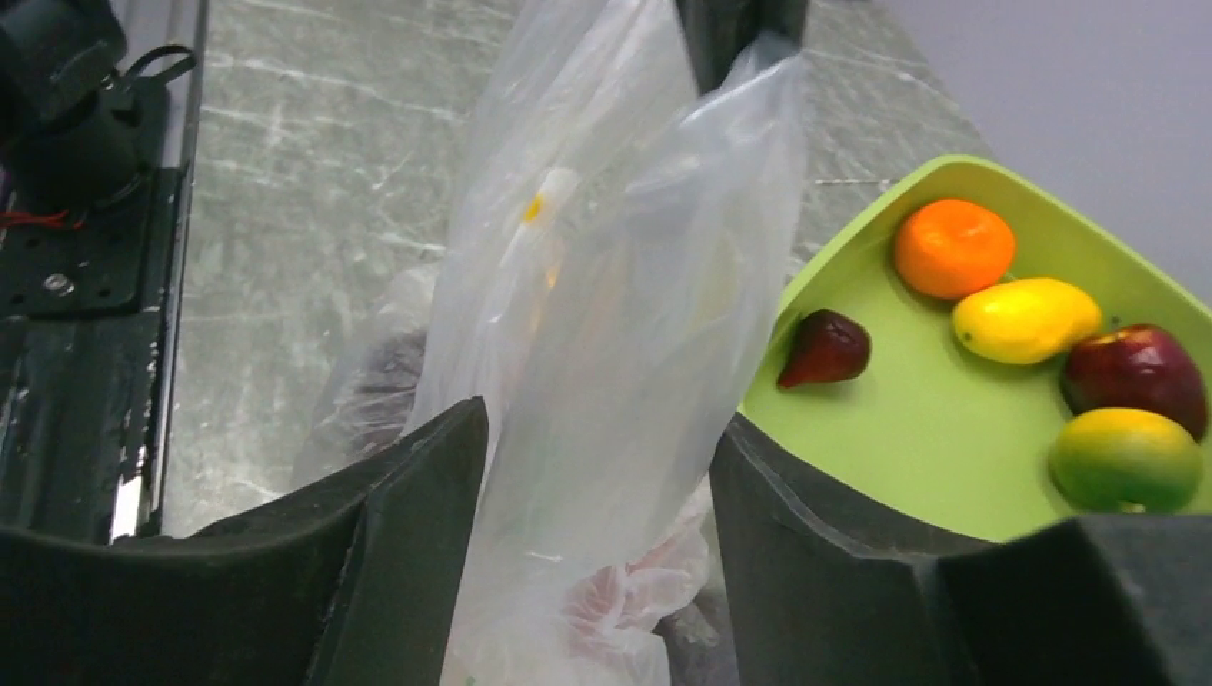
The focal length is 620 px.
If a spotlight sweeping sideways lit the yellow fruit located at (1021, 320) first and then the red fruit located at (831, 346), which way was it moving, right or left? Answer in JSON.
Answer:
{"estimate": "left"}
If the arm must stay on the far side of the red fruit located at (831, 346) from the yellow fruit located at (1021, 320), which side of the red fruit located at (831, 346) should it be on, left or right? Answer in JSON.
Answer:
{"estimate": "left"}
